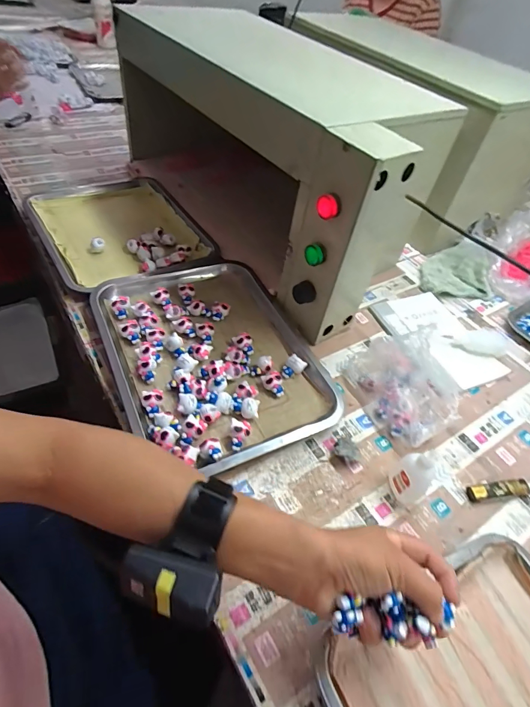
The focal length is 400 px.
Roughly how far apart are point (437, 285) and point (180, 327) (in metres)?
0.475

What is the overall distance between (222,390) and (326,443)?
5.80 inches

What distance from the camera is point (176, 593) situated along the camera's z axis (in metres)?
0.257

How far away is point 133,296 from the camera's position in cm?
61.6

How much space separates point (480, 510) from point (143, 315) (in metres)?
0.509

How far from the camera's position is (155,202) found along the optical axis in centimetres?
83.4

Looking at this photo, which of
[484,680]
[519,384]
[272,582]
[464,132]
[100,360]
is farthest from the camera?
[464,132]

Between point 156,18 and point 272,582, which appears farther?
point 156,18

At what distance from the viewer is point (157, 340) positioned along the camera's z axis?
557 mm

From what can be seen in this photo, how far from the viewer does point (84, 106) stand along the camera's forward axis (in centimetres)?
118.2

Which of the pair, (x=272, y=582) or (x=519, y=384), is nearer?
(x=272, y=582)

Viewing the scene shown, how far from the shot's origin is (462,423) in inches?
21.45

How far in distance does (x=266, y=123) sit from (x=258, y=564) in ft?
2.544

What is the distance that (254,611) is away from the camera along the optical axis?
1.213 ft

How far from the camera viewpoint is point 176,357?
1.822ft

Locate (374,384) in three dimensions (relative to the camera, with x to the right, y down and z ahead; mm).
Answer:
(151, 43, 547)

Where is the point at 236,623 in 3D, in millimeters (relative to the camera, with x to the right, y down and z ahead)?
(-26, 247, 363)

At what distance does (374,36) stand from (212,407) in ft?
3.733

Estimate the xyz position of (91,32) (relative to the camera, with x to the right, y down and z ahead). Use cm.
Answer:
(-76.5, -141.2, 175.2)

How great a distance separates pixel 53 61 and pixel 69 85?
0.224 m

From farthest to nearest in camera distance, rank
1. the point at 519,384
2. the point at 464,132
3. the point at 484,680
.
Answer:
the point at 464,132 → the point at 519,384 → the point at 484,680

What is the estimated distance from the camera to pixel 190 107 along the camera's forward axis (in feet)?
2.472

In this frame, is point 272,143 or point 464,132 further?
point 272,143
